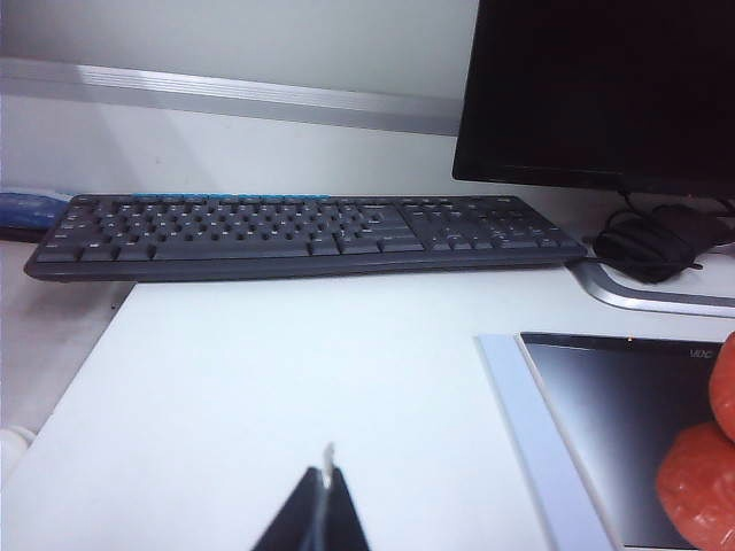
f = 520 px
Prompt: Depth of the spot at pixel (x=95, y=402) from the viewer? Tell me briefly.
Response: About 10.8 inches.

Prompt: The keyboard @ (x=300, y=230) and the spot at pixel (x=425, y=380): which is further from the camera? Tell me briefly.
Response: The farther one is the keyboard @ (x=300, y=230).

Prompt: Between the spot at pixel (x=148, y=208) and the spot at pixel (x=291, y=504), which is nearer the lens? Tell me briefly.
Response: That would be the spot at pixel (x=291, y=504).

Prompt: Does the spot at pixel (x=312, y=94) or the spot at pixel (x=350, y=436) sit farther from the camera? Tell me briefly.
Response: The spot at pixel (x=312, y=94), by depth.

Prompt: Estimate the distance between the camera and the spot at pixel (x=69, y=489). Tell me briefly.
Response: Approximately 9.0 inches.

